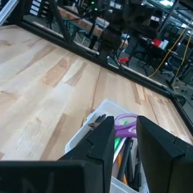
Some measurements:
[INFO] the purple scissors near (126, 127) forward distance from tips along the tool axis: 21.1 cm.
